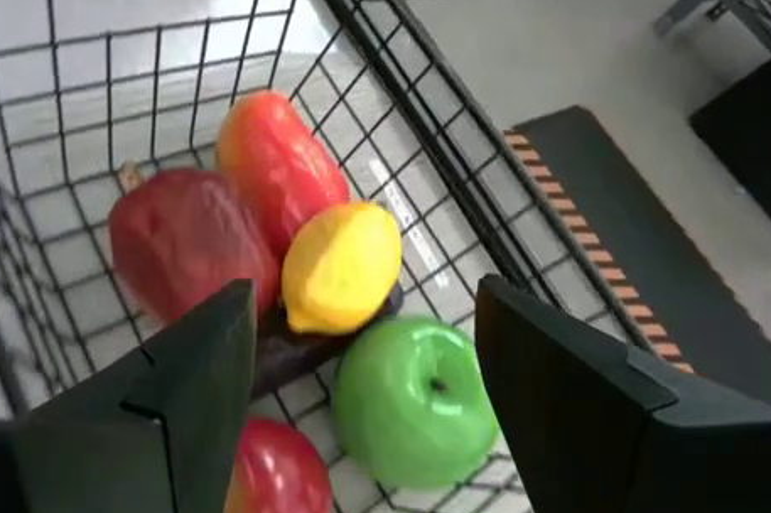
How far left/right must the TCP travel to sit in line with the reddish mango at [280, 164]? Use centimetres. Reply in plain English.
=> The left-right offset of the reddish mango at [280, 164] with respect to the end effector is 3.4 cm to the left.
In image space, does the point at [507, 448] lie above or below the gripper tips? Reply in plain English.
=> The point at [507, 448] appears below the gripper tips in the photo.
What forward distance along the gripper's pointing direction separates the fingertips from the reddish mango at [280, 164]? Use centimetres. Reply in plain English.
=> In the pointing direction, the distance still to close between the jaws and the reddish mango at [280, 164] is 17.9 cm.
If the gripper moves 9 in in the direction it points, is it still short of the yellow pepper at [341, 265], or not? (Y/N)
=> N
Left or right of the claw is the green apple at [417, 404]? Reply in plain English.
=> Measured against the claw, the green apple at [417, 404] lies right.
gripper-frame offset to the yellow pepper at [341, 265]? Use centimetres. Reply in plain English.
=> In the end effector's own frame, reaching the yellow pepper at [341, 265] takes a move of 0.4 cm to the left, 5.1 cm down and 12.7 cm forward.
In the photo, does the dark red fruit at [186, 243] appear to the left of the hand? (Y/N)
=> Y
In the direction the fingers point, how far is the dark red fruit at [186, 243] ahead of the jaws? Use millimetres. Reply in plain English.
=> Projected onto the approach axis, the distance from the fingertips to the dark red fruit at [186, 243] comes to 126 mm.
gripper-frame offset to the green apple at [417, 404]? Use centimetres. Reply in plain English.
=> The TCP reaches the green apple at [417, 404] after a tool-frame translation of 2.8 cm to the right, 10.3 cm down and 9.8 cm forward.
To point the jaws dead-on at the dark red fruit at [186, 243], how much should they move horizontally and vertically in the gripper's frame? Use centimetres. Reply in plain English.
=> In the gripper's frame, pointing the fingers straight at the dark red fruit at [186, 243] calls for a shift of 7.2 cm to the left and 4.0 cm down.
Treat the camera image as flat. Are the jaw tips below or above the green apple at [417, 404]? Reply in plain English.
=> In the camera image, the jaw tips are above the green apple at [417, 404].
